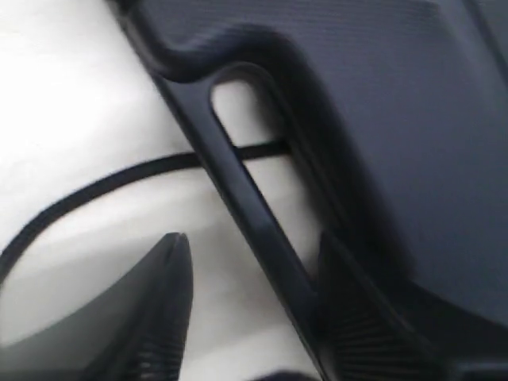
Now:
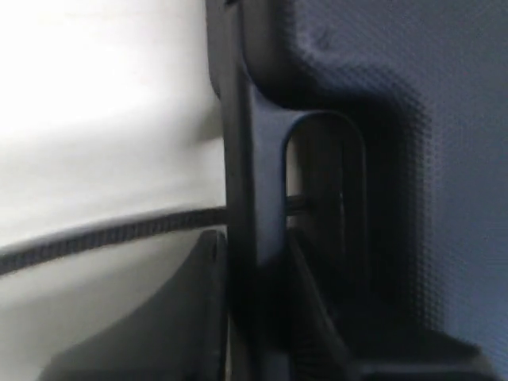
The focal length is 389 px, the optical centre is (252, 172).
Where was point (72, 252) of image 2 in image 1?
[173, 167]
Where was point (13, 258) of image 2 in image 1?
[132, 171]
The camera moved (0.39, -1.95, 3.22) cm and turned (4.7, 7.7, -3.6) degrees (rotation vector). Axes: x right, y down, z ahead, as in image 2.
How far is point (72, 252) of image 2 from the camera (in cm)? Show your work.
Same point in image 1: (173, 167)
Lens distortion: small
With the camera's turn undone = (173, 167) rotated by (-4.7, -7.7, 3.6) degrees = (116, 193)
Shift in y = 193 - 252 = -59 px
Pixels from centre = 193 - 172 = 21 px
Depth = (focal length × move down - pixels from centre × move ahead) / shift = (389 × (-1.95) - 21 × 3.22) / (-59) = (-758.55 - 67.62) / (-59) = -826.17 / (-59) = 14.0 cm
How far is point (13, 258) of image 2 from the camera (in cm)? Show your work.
Same point in image 1: (132, 171)
Lens distortion: small
With the camera's turn undone = (132, 171) rotated by (-4.7, -7.7, 3.6) degrees = (71, 194)
Shift in y = 194 - 258 = -64 px
Pixels from centre = 194 - 172 = 22 px
Depth = (focal length × move down - pixels from centre × move ahead) / shift = (389 × (-1.95) - 22 × 3.22) / (-64) = (-758.55 - 70.84) / (-64) = -829.39 / (-64) = 13.0 cm
